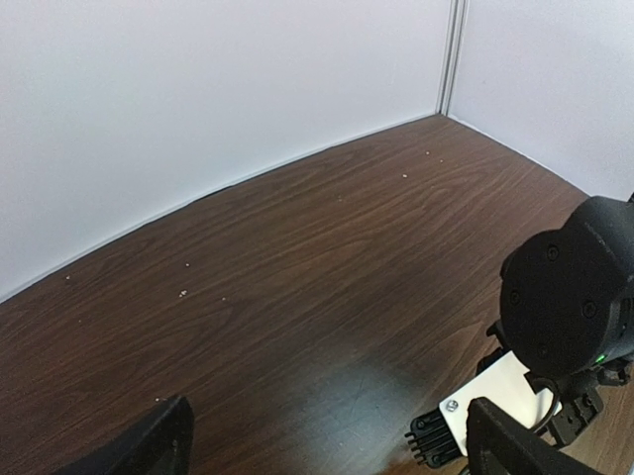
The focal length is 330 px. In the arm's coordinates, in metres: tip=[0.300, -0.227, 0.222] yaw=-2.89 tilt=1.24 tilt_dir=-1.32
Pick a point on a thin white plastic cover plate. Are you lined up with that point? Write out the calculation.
Thin white plastic cover plate: at (502, 383)
Spot straight below the gripper: below the picture
Offset right in the picture ≈ 0.103 m
Offset up in the picture ≈ 0.035 m
Picture right, in the arm's axes = (cos(yaw), sin(yaw)) = (cos(-2.89), sin(-2.89)) = (-0.969, -0.249)
Picture up, in the arm's axes = (-sin(yaw), cos(yaw)) = (0.249, -0.969)
Move = offset right × picture right + offset up × picture up = 0.103 × (-0.969, -0.249) + 0.035 × (0.249, -0.969) = (-0.091, -0.060) m
New position = tip + move = (0.300, -0.227) + (-0.091, -0.060) = (0.209, -0.287) m
Distance to move = √((-0.091)² + (-0.060)²) = 0.109 m
Lined up (within 0.02 m)? 0.109 ≥ 0.02, so no
